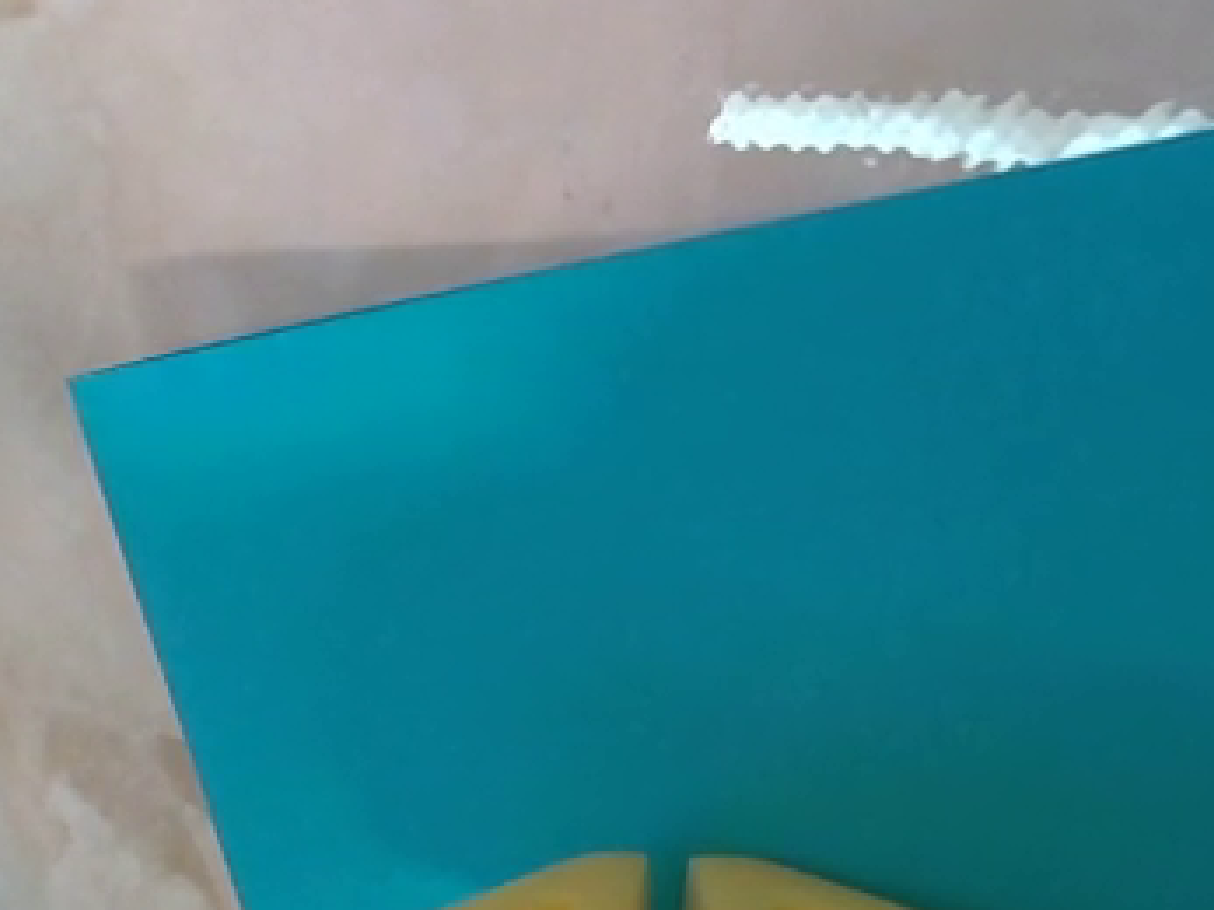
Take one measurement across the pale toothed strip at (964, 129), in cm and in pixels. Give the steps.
Physical size ≈ 2.6 cm
Opposite edges: (711, 129), (1194, 129)
Apparent size = 1194 − 711 = 483 px
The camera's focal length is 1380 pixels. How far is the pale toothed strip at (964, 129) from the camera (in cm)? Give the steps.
Distance from the camera = focal length × physical size ÷ apparent size = 1380 × 2.6 ÷ 483 = 7.4 cm
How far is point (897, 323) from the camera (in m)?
0.07
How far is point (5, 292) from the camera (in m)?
0.12
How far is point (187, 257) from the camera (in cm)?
10.8
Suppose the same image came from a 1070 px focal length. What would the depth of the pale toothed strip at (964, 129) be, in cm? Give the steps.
Distance from the camera = focal length × physical size ÷ apparent size = 1070 × 2.6 ÷ 483 = 5.8 cm
